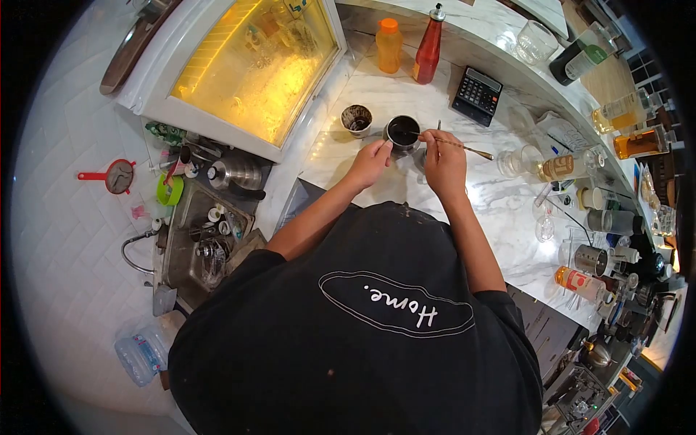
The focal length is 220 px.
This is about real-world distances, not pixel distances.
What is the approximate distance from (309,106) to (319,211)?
14.03 inches

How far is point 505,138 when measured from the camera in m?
0.531

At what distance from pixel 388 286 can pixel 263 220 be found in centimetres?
53.0

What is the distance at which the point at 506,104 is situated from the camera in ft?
1.719

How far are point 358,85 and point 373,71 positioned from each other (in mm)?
72

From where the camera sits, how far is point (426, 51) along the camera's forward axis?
0.404 meters

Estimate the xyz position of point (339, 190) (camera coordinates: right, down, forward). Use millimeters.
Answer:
(-27, -69, 435)

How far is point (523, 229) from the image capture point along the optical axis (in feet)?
1.769

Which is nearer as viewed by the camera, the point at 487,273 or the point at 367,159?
the point at 487,273

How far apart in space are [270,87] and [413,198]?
465 millimetres

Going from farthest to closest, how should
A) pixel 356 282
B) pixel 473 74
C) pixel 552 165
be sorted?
1. pixel 473 74
2. pixel 552 165
3. pixel 356 282

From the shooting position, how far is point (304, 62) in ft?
1.443

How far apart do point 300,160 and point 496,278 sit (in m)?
0.578

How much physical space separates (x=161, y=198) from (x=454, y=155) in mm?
973

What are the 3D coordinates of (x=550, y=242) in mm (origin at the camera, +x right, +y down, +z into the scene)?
(655, 56, 522)

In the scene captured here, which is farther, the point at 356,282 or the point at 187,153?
the point at 187,153

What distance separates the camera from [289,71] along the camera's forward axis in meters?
0.405

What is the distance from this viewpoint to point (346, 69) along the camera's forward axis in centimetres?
57.7

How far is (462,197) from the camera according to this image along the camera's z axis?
352 millimetres

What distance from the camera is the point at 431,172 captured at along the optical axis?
356 millimetres

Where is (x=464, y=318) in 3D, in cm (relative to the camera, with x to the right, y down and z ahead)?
(11.0, 9.1, 18.7)

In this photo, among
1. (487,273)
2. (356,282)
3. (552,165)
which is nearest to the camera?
(356,282)
